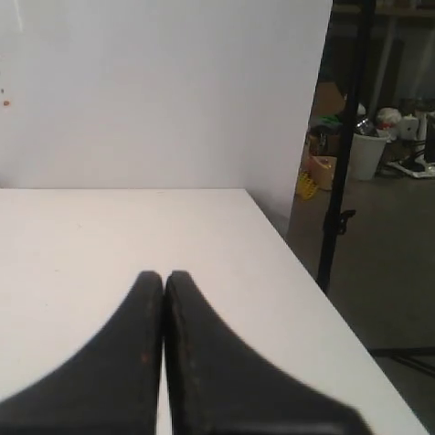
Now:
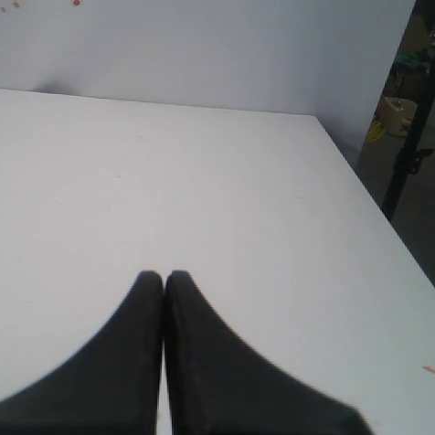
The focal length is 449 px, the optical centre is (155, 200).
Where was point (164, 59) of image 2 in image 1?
[95, 149]
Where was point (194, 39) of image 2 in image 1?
[122, 129]
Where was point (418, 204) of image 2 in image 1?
[357, 254]
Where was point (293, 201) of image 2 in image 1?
[229, 278]
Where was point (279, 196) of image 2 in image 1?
[215, 275]
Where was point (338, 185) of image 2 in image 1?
[270, 257]
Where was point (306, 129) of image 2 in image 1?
[236, 203]
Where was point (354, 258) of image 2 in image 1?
[290, 332]
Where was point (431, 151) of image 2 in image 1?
[354, 212]
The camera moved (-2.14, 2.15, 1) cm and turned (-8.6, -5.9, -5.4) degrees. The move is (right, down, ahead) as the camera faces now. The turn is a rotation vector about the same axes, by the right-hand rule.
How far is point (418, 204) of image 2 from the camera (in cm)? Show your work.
In image 1: (357, 254)
Lens distortion: small
Corrected for the turn = (357, 254) rotated by (8.6, 5.9, 5.4) degrees = (410, 209)
Parallax in x = 410 - 418 = -8 px, too small to triangulate
Depth: about 201.9 cm
